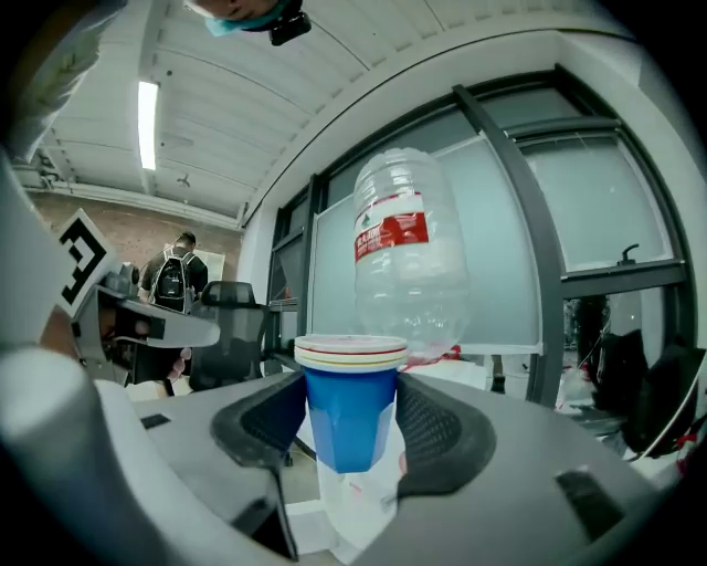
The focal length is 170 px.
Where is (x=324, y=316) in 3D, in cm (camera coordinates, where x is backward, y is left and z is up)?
(-140.6, 24.9, -23.9)

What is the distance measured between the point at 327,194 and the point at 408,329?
75.09 inches

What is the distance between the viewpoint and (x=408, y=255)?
24.7cm

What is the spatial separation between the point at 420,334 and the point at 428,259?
0.384 feet

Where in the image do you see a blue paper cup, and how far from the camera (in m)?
[349,410], 0.087 m

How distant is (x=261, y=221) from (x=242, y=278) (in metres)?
0.92

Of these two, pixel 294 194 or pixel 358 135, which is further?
pixel 294 194

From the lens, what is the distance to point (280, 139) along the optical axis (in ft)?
4.77

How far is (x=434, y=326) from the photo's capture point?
0.24 meters

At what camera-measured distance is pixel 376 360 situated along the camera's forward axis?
88 mm

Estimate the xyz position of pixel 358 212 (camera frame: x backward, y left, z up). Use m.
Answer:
(-0.339, -0.011, 0.163)

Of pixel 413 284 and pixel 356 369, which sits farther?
pixel 413 284

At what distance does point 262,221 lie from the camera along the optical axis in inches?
84.59

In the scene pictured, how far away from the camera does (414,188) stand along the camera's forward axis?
0.844 ft

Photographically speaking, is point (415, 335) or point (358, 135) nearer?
point (415, 335)

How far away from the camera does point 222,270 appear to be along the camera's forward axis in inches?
91.73

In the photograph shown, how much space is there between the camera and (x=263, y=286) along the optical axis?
2124 mm

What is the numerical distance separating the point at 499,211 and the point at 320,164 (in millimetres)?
1742
